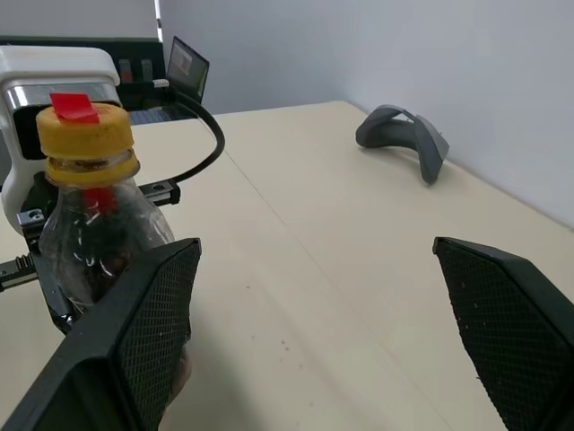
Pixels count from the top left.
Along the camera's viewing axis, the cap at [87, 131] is 0.120m out.
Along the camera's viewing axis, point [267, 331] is 0.330m out.
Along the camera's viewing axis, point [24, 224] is 0.169m out.
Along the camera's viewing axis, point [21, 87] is 0.139m out.
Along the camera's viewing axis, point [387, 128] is 0.648m out.
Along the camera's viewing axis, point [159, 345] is 0.072m out.
